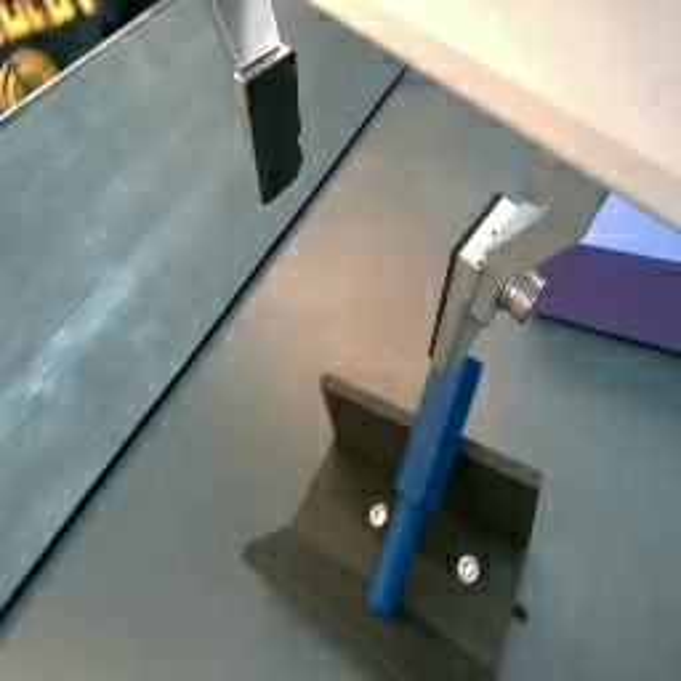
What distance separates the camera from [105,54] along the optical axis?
0.378m

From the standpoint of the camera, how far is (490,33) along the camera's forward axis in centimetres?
6.4

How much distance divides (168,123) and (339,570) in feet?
1.099

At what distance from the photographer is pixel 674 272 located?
0.224m

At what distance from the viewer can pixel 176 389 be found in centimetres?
33.8

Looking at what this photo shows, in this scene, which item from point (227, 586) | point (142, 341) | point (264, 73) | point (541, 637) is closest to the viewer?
point (264, 73)

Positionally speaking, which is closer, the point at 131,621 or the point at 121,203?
the point at 131,621

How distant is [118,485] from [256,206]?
221 mm

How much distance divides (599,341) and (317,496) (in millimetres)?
197

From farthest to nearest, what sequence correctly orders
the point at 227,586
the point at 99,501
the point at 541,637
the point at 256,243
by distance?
the point at 256,243 > the point at 99,501 > the point at 227,586 > the point at 541,637

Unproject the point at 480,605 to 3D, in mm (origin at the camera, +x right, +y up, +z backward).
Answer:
(71, -96, -200)

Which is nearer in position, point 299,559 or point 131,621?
point 299,559

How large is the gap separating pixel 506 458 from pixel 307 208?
0.301 meters

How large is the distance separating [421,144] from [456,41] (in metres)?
0.404

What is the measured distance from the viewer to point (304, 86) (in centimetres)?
46.6

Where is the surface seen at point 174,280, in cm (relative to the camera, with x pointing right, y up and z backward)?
(-13.5, 3.8, -35.3)

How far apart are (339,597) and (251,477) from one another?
102 mm

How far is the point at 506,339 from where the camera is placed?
0.287 metres

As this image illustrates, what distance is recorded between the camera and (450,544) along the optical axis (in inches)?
8.57

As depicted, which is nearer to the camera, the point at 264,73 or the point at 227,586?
the point at 264,73

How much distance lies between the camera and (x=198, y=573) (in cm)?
25.1

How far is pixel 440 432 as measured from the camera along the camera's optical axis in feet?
0.605

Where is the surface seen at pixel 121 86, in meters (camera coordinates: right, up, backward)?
(-0.194, 0.174, -0.376)
